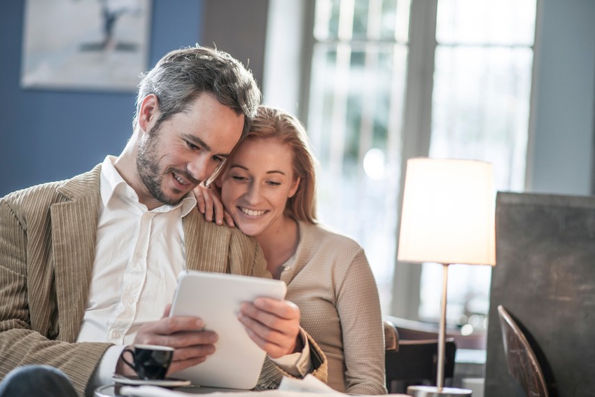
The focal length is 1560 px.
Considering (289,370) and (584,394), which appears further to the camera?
(584,394)

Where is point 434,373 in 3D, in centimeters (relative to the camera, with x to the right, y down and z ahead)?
(45, 57, 508)

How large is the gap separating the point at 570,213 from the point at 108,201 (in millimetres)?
1609

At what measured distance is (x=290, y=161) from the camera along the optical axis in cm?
450

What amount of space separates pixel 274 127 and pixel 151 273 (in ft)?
2.29

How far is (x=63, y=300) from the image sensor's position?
3.75 m

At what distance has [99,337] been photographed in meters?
3.80

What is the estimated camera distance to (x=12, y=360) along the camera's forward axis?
3387mm

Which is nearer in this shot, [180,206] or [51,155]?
[180,206]

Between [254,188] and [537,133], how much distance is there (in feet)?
16.2

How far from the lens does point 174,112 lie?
3981mm

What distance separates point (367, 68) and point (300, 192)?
16.7 ft

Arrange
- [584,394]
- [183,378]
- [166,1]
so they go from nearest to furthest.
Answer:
[183,378] < [584,394] < [166,1]

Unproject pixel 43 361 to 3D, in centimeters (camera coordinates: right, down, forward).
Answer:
(-55, 35, 335)

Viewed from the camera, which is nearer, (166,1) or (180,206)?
(180,206)

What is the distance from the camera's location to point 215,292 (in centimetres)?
278

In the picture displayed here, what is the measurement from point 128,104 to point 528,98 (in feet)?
8.06

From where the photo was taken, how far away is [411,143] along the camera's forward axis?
949 centimetres

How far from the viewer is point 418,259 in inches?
181

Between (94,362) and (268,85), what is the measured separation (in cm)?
525

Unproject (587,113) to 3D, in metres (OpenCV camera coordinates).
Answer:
(1.63, -0.48, 8.79)

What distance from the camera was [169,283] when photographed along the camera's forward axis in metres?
3.96

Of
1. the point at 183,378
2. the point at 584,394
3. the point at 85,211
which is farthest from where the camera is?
the point at 584,394
